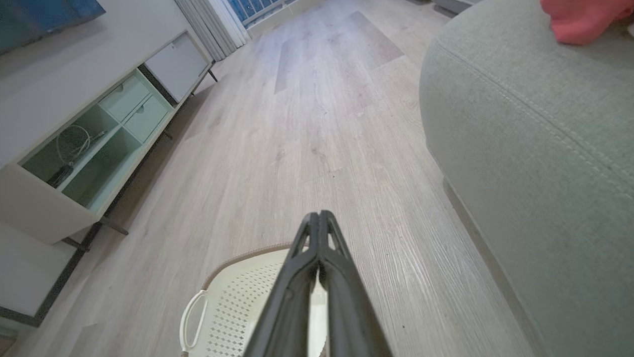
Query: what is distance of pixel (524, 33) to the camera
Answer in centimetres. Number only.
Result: 28.1
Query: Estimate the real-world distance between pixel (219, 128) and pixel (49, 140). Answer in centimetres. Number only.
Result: 81.1
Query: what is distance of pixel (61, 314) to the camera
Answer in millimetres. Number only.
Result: 1049
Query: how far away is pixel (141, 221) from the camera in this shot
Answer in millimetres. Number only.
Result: 1255
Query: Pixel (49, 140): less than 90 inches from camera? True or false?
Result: True.
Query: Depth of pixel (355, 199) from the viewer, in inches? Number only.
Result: 28.7
